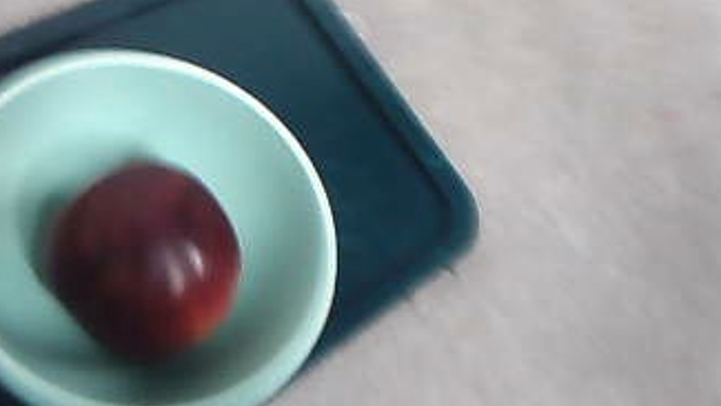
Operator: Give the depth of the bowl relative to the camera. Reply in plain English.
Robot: The scene depth at the bowl is 33.4 cm.
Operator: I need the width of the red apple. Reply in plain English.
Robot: The width of the red apple is 5.9 cm.
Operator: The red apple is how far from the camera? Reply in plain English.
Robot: Measured from the camera, the red apple is 30.5 cm away.
